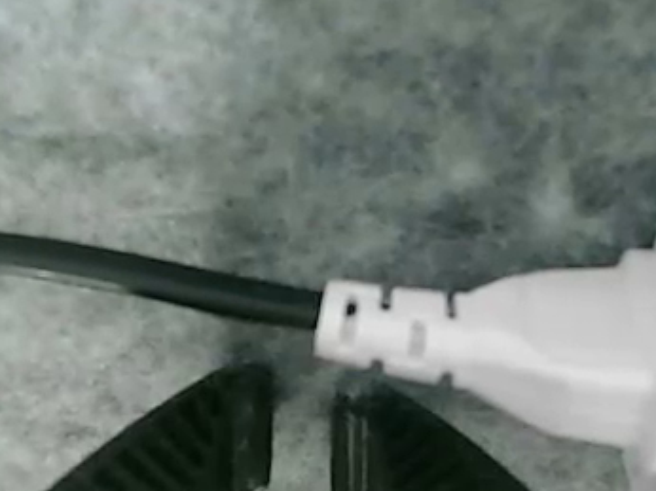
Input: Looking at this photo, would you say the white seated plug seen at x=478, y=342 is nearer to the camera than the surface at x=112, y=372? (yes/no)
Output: yes
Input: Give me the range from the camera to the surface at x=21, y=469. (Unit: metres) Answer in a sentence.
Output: Measured from the camera, the surface at x=21, y=469 is 0.13 metres away.
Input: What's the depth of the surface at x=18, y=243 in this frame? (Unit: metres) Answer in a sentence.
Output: The range from the camera to the surface at x=18, y=243 is 0.11 metres.
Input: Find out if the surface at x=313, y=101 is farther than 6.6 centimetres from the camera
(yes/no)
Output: yes
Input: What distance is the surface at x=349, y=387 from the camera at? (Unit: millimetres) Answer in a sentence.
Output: The range from the camera to the surface at x=349, y=387 is 117 millimetres.
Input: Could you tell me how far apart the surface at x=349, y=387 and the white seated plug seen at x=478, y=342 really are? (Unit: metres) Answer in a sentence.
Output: The 3D distance between the surface at x=349, y=387 and the white seated plug seen at x=478, y=342 comes to 0.03 metres.
